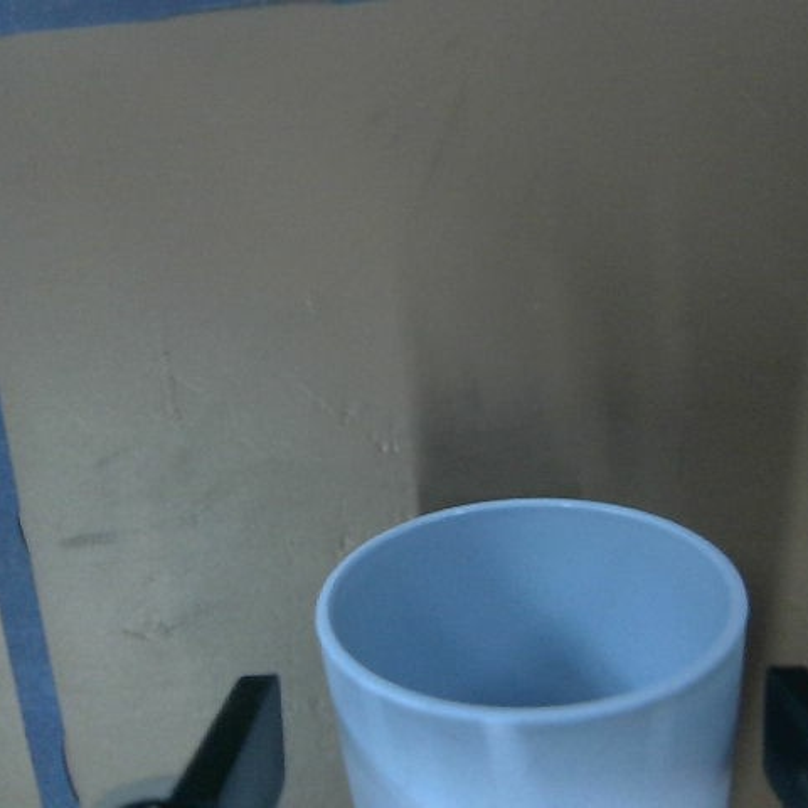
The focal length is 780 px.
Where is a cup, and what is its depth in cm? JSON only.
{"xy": [529, 652], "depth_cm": 18.5}
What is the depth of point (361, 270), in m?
0.179
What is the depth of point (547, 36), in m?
0.170
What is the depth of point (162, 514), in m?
0.189
